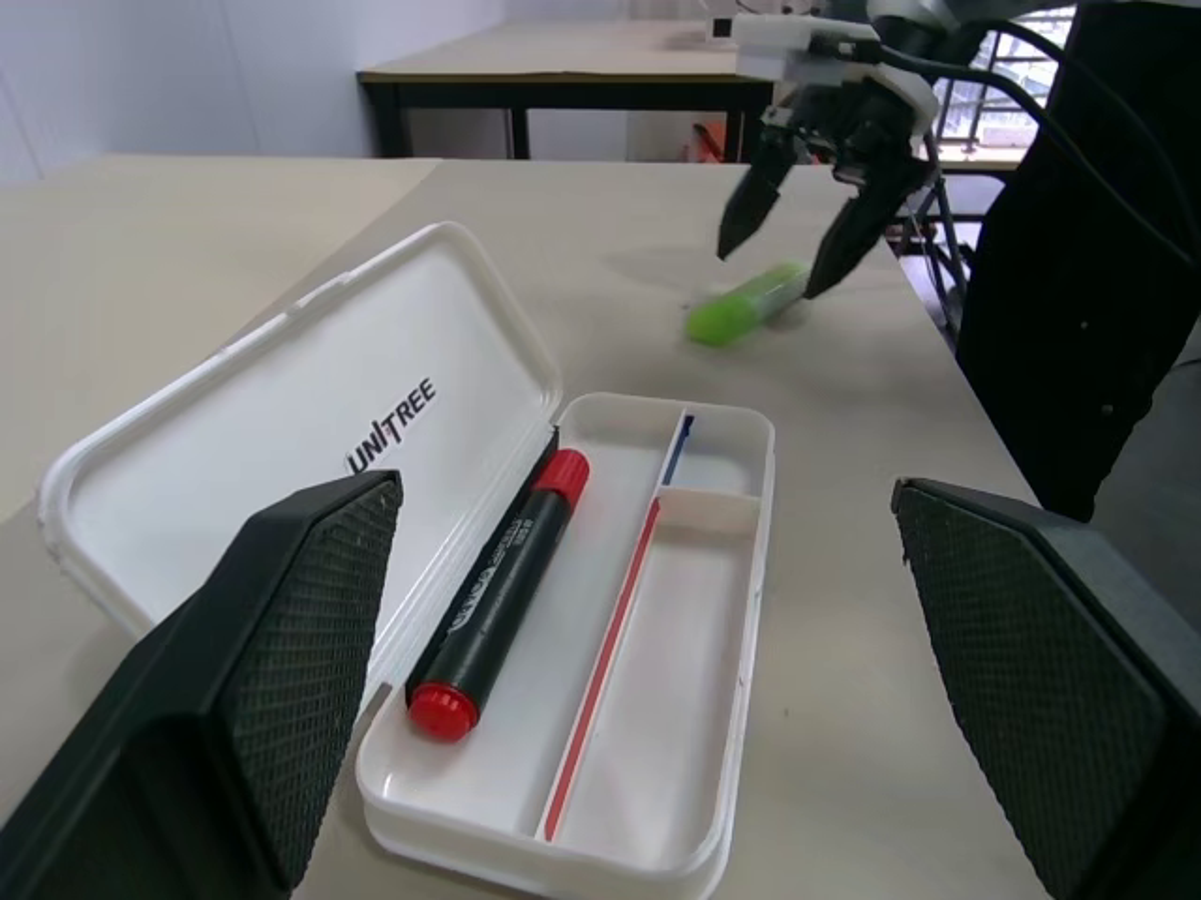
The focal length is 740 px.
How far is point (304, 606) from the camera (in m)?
0.070
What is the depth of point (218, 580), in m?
0.068
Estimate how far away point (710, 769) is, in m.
0.187
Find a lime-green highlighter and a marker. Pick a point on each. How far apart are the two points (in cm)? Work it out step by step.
Lime-green highlighter: pixel (744, 308), depth ≈ 39.3 cm
Marker: pixel (453, 694), depth ≈ 18.8 cm
Offset across the image ≈ 18.0 cm
Depth offset = 39.3 - 18.8 = 20.5 cm
Distance = sqrt(offset across the image^2 + depth offset^2) = sqrt(18.0^2 + 20.5^2) = 27.3 cm
